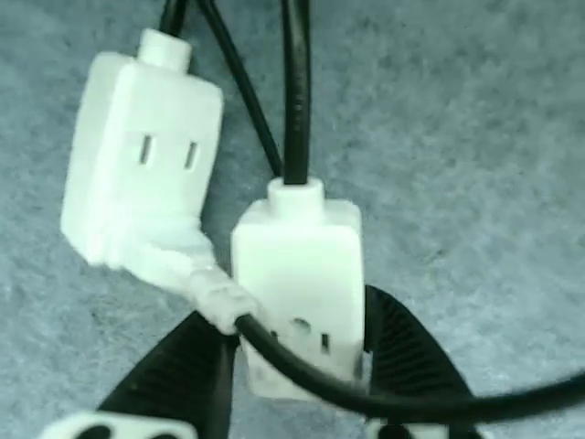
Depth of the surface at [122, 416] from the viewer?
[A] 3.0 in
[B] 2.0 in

[A] 3.0 in

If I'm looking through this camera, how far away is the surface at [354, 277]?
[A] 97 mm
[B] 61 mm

[A] 97 mm

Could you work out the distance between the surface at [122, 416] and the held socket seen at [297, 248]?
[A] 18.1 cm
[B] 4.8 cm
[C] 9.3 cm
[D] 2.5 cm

[B] 4.8 cm

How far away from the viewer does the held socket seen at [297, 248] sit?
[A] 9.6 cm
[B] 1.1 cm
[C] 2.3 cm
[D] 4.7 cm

[A] 9.6 cm

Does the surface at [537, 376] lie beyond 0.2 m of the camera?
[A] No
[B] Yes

[A] No

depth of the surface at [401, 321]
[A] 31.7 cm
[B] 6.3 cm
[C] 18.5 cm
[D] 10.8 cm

[D] 10.8 cm

